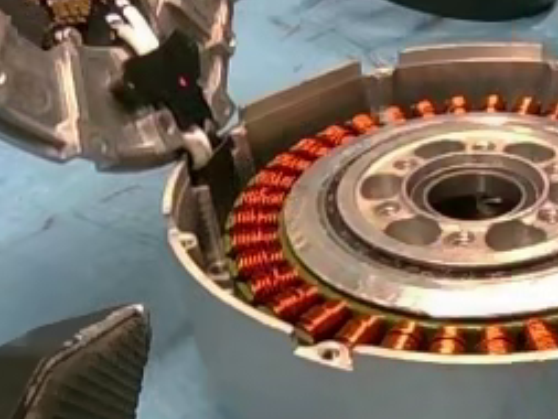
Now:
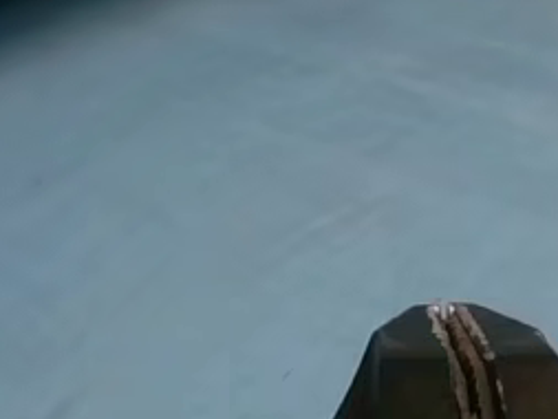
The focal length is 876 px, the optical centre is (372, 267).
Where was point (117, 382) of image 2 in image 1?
out of view
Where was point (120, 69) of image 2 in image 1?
out of view
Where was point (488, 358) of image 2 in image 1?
on the gripper
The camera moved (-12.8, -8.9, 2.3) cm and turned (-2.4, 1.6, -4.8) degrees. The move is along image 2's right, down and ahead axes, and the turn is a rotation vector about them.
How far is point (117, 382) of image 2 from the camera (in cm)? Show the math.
Same point in image 1: out of view, so can't triangulate
Estimated depth ≈ 21.6 cm
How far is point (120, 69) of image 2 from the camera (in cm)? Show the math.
Same point in image 1: out of view, so can't triangulate
Estimated depth ≈ 35.9 cm
